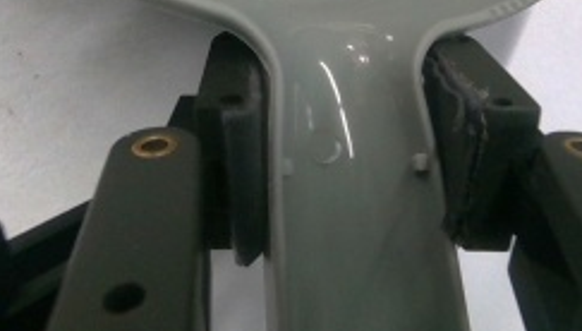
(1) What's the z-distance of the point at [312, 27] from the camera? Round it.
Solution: About 10 centimeters
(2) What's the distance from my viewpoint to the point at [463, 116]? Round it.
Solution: About 8 centimeters
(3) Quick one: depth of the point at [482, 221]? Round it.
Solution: About 8 centimeters
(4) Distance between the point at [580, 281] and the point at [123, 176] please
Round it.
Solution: About 6 centimeters
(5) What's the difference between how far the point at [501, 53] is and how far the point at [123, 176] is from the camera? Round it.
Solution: About 8 centimeters
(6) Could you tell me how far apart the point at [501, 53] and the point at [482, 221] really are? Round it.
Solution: About 8 centimeters
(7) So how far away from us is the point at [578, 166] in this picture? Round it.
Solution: About 7 centimeters
